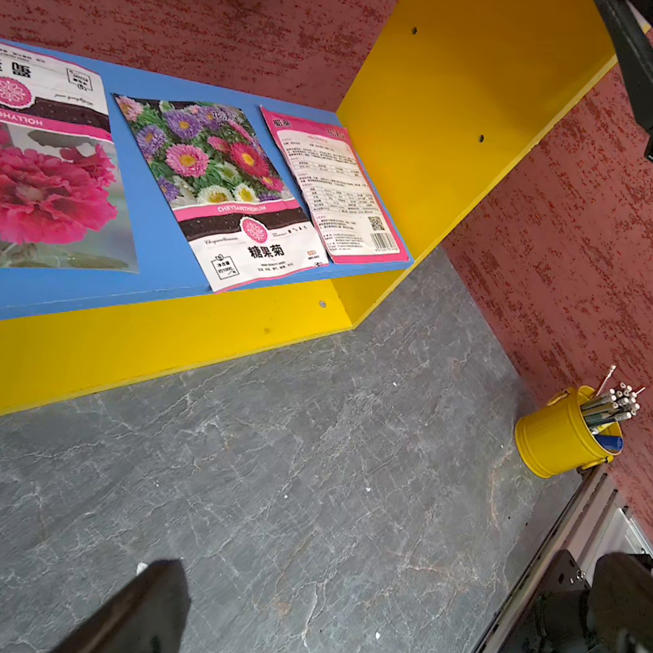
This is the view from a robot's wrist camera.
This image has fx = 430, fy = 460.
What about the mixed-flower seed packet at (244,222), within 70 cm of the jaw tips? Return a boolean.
true
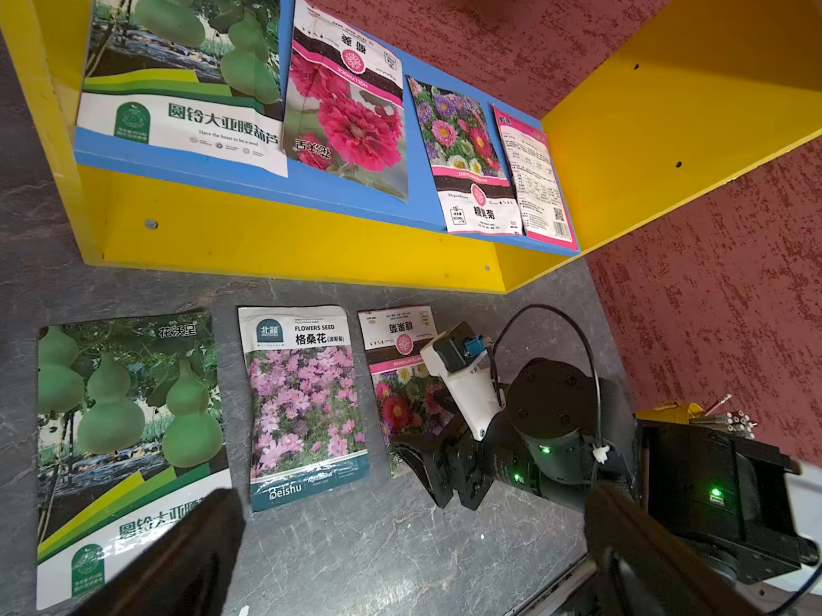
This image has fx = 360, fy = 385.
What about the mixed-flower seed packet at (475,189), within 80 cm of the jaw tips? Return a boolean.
true
